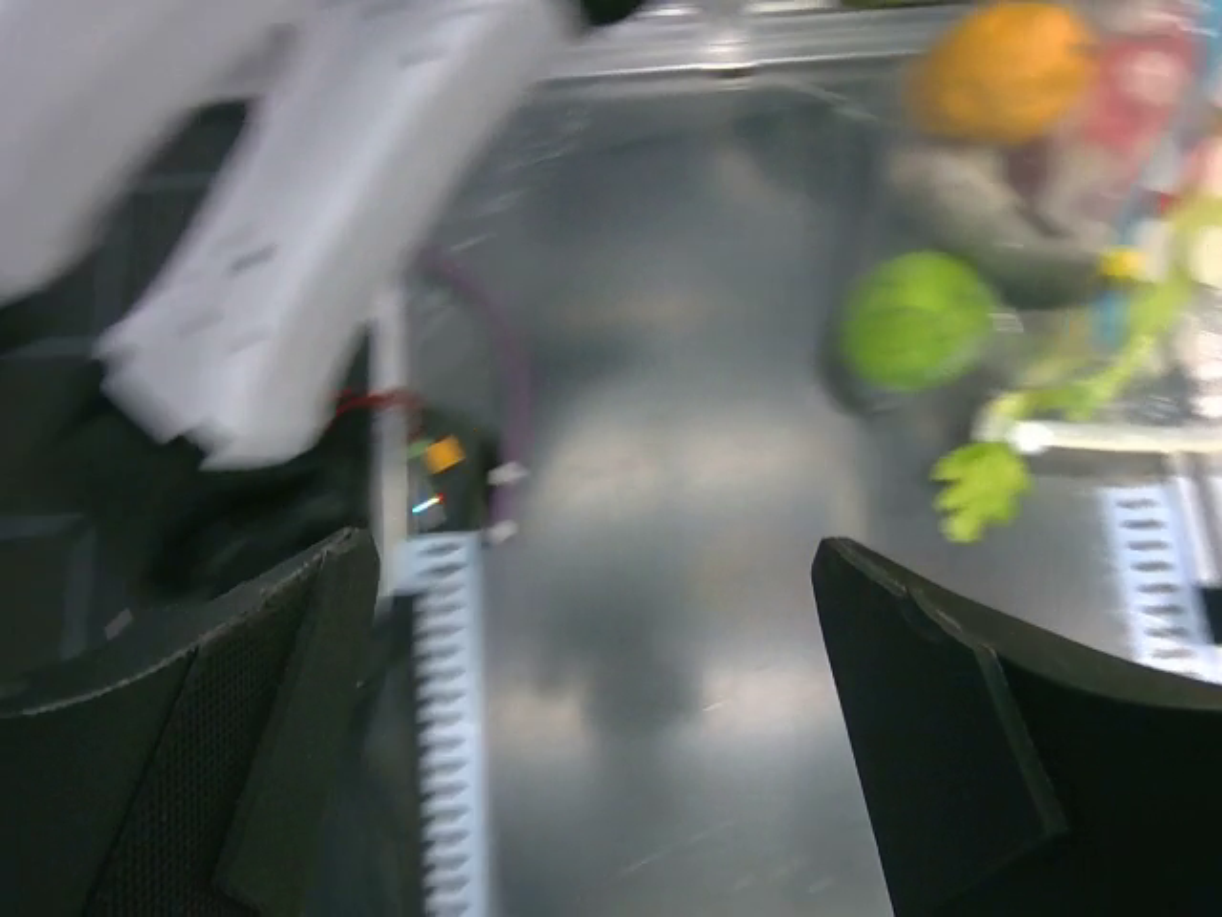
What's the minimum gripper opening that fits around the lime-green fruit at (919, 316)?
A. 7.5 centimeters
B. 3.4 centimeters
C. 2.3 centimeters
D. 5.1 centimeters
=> A
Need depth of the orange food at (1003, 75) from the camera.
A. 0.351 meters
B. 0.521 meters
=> A
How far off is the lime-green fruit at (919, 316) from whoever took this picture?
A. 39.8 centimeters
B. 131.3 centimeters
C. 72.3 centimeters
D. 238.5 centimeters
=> A
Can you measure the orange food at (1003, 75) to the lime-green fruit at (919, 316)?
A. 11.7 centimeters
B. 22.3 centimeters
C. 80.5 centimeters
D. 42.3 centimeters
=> A
